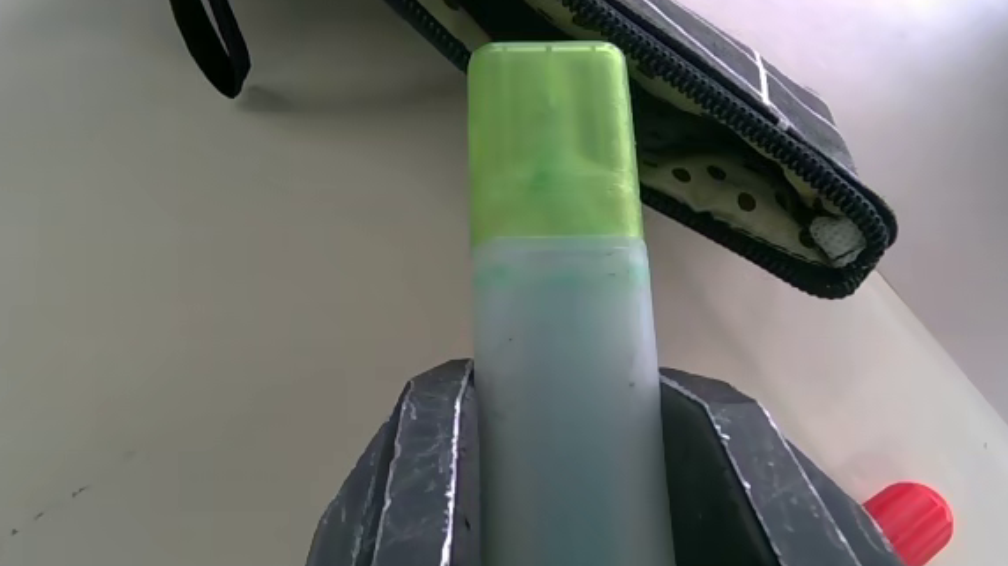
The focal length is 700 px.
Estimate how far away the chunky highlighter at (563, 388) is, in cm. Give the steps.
True span ≈ 2.3 cm
Endpoints: (476, 390), (658, 386)
Apparent span = √((658 − 476)² + (390 − 386)²) = 182 px
Depth = focal length × true span ÷ apparent span = 700 × 2.3 ÷ 182 = 8.8 cm
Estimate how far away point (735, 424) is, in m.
0.074
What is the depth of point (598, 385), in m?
0.085
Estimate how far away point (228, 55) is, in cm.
17.3
